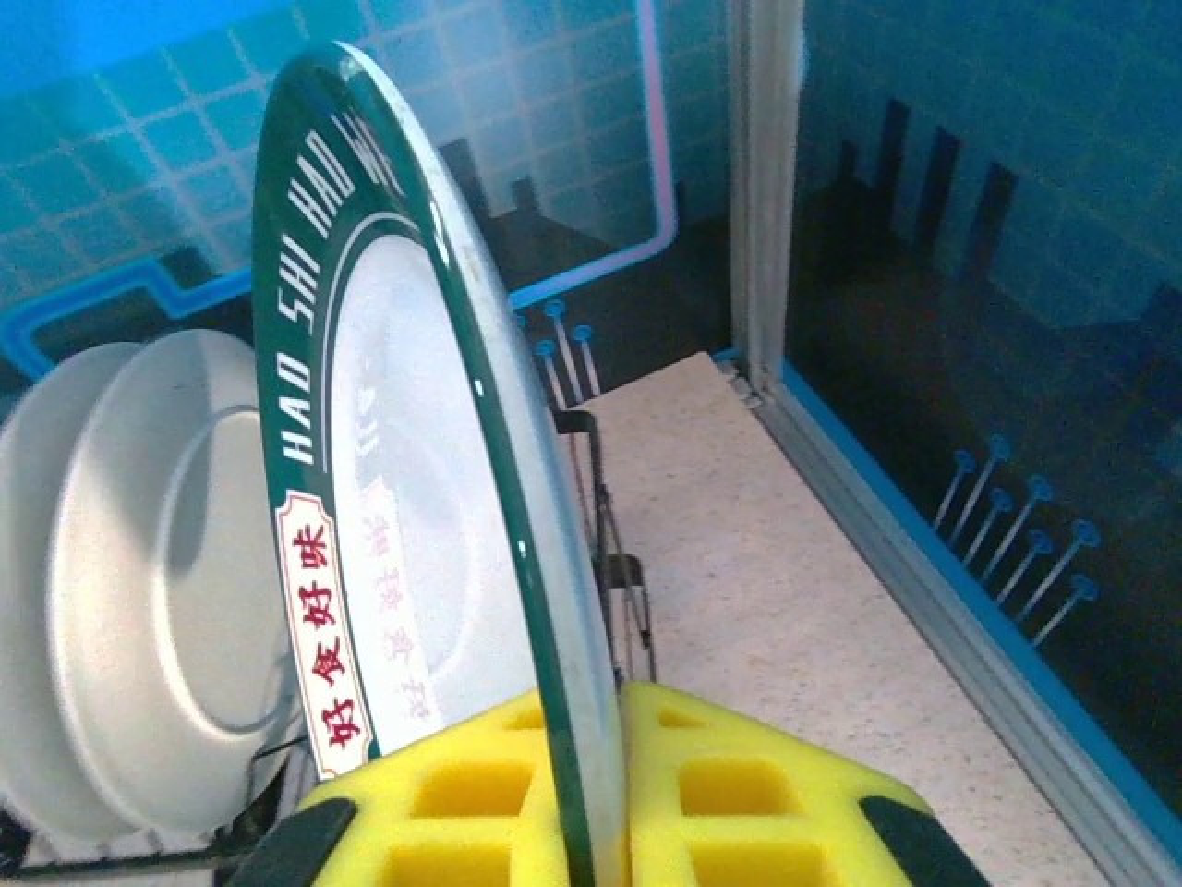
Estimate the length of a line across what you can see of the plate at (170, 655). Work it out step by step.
Real span ≈ 17.1 cm
Edges: (132, 361), (193, 831)
Span in pixels = √((193 − 132)² + (831 − 361)²) = 474 px
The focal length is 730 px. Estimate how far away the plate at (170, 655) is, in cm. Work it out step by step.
Depth = focal length × real span / span in pixels = 730 × 17.1 / 474 = 26.3 cm
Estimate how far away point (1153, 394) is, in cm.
34.3
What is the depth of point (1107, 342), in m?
0.36
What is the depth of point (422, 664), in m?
0.19
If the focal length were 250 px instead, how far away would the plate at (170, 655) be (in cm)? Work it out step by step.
Depth = focal length × real span / span in pixels = 250 × 17.1 / 474 = 9.0 cm
